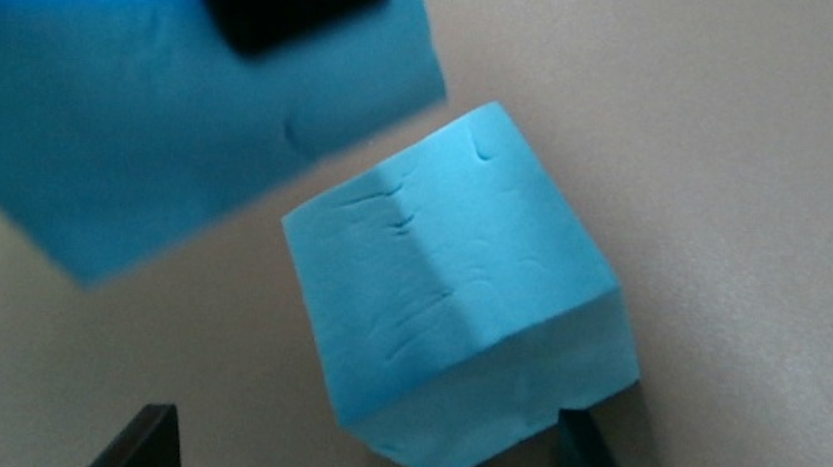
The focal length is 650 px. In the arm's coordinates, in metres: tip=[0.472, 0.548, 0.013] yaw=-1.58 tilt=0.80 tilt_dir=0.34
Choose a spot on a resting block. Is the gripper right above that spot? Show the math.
Resting block: at (454, 286)
Spot straight below the gripper: (374, 422)
Offset right in the image ≈ 0.033 m
Offset up in the image ≈ 0.015 m
Image right, in the arm's axes = (cos(yaw), sin(yaw)) = (cos(-1.58), sin(-1.58)) = (-0.009, -1.000)
Image up, in the arm's axes = (-sin(yaw), cos(yaw)) = (1.000, -0.009)
Move = offset right * image right + offset up * image up = 0.033 * (-0.009, -1.000) + 0.015 * (1.000, -0.009) = (0.015, -0.033) m
Target = tip + move = (0.472, 0.548) + (0.015, -0.033) = (0.487, 0.515) m
Distance to move = sqrt(0.015^2 + (-0.033)^2) = 0.036 m
Lined up (within 0.02 m)? 0.036 >= 0.02, so no
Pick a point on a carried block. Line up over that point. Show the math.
Carried block: at (130, 20)
Spot straight below the gripper: (374, 422)
Offset right in the image ≈ -0.003 m
Offset up in the image ≈ 0.040 m
Image right, in the arm's axes = (cos(yaw), sin(yaw)) = (cos(-1.58), sin(-1.58)) = (-0.009, -1.000)
Image up, in the arm's axes = (-sin(yaw), cos(yaw)) = (1.000, -0.009)
Move = offset right * image right + offset up * image up = -0.003 * (-0.009, -1.000) + 0.040 * (1.000, -0.009) = (0.040, 0.003) m
Target = tip + move = (0.472, 0.548) + (0.040, 0.003) = (0.512, 0.551) m
Distance to move = sqrt(0.040^2 + 0.003^2) = 0.040 m
Lined up to begin with (within 0.02 m)? 0.040 >= 0.02, so no
